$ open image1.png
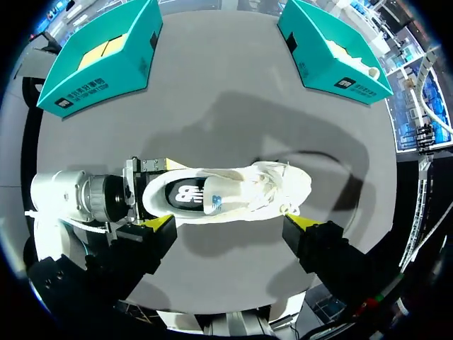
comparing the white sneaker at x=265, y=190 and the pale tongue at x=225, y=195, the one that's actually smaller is the pale tongue.
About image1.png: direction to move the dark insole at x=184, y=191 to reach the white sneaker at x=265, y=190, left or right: right
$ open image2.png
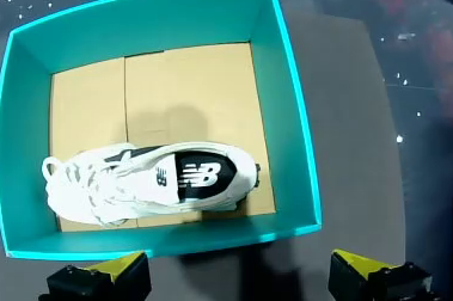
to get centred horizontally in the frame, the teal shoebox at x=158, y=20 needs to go right.
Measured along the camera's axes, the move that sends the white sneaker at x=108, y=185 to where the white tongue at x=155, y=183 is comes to 2.5 in to the right, 0.2 in up and 0.2 in back.
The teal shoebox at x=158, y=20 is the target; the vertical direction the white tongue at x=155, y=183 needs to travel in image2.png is up.
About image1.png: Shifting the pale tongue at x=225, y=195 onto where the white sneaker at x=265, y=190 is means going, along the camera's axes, 2.2 in to the right, 0.1 in up and 0.3 in forward.
